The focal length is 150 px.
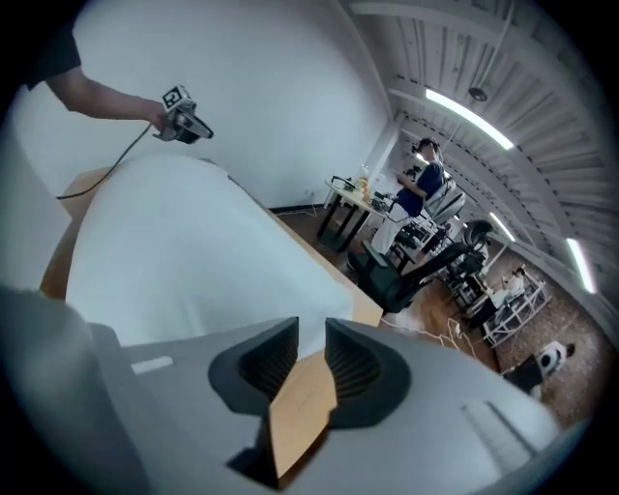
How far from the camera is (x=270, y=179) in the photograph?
5.428ft

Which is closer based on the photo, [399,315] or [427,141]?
[427,141]

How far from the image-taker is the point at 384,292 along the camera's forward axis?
35.80 inches

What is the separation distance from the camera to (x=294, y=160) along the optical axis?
1.730 m

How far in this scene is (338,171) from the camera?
2717 mm

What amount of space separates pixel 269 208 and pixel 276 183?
14.92 inches

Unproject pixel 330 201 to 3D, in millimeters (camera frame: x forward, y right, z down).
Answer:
(3230, 458, -1049)

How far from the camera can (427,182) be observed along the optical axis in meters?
1.112

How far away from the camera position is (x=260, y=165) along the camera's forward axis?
4.665 feet

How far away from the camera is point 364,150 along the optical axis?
285.8 cm

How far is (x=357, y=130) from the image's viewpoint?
2.167 metres

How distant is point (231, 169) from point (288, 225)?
102.9 cm

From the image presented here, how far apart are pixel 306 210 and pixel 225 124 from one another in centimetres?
194.1

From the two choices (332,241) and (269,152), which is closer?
(269,152)

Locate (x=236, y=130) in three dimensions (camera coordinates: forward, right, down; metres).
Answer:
(0.971, -0.635, -1.011)

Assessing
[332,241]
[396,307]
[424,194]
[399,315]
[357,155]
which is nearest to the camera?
[396,307]

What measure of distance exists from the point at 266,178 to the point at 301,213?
3.283 ft

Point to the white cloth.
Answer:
(174, 241)
